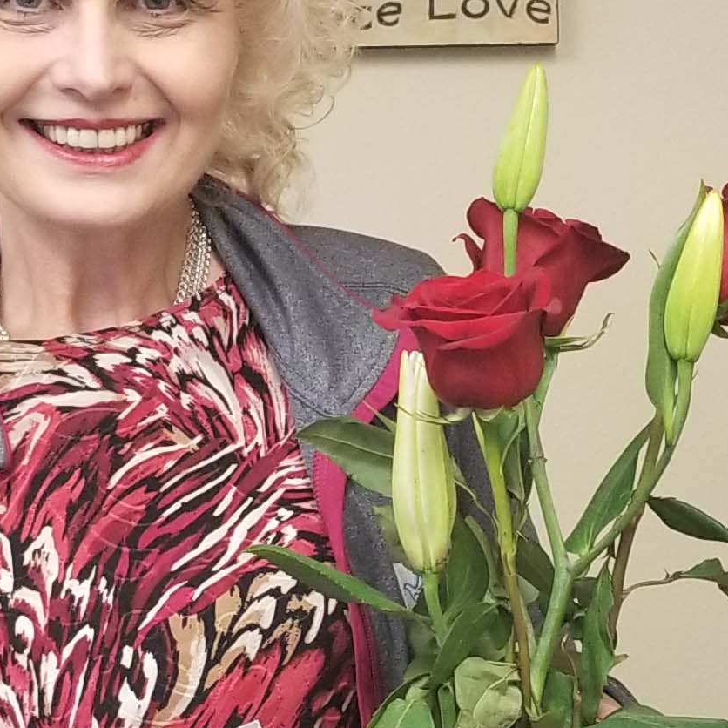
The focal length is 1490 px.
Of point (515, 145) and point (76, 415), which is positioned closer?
point (515, 145)

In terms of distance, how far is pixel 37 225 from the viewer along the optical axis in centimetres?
108

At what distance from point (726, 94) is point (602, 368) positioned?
0.34 metres

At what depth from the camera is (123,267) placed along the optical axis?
109 centimetres

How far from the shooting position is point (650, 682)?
69.9 inches

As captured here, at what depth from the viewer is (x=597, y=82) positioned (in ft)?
5.61

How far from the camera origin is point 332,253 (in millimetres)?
1182

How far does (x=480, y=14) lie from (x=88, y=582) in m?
0.91

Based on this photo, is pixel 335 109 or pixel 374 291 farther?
pixel 335 109

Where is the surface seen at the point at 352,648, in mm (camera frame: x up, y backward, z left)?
(-191, -1015, 9)

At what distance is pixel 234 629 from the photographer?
997mm

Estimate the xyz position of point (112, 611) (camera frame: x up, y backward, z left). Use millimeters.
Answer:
(-166, -998, 169)

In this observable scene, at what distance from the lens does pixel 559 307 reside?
2.28 feet

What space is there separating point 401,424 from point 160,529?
1.15 feet

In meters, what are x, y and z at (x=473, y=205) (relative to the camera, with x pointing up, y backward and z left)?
(0.08, -0.74, -0.05)

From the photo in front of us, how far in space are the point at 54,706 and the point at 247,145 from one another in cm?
46

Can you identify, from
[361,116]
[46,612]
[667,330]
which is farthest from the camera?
[361,116]

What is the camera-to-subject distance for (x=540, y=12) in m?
1.67

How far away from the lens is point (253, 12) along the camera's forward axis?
112 centimetres

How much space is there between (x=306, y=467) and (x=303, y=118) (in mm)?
693

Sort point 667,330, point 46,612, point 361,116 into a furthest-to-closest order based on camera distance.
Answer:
point 361,116 → point 46,612 → point 667,330

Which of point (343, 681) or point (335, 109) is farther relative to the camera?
point (335, 109)

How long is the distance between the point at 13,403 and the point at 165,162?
0.70ft
